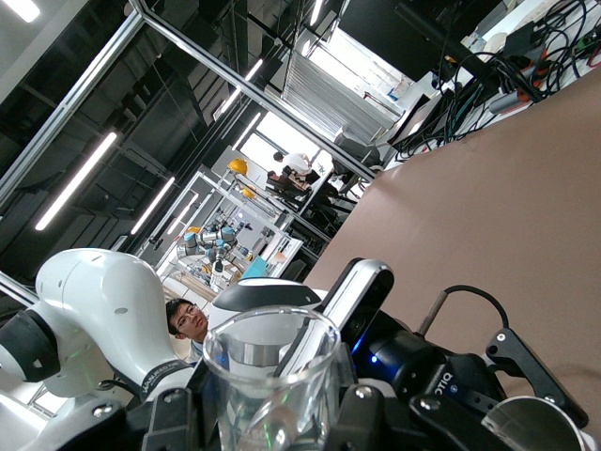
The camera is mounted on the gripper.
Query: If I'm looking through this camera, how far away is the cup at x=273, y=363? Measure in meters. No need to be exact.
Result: Somewhere near 0.16 m.
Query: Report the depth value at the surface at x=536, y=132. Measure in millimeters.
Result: 591 mm.
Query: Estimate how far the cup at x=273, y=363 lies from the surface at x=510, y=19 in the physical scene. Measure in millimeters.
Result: Just about 1531 mm.
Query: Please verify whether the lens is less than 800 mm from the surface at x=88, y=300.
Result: yep
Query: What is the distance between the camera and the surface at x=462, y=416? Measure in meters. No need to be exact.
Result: The surface at x=462, y=416 sits about 0.10 m away.
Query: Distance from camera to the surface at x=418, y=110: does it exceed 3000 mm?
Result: nope
